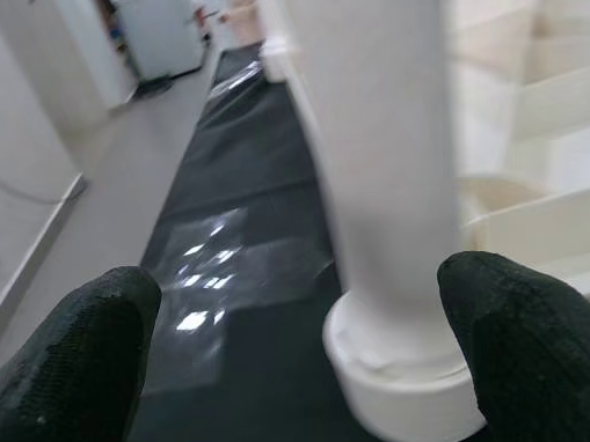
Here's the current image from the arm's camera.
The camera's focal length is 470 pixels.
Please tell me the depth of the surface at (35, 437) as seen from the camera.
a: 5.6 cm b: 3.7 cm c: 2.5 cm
a
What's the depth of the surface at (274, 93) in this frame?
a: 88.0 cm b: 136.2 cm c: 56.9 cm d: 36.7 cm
c
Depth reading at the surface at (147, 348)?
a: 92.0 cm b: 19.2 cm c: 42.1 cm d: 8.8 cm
d
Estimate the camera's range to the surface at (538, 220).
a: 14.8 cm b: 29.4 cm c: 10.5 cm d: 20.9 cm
d
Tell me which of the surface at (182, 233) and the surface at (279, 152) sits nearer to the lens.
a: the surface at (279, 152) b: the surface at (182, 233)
b
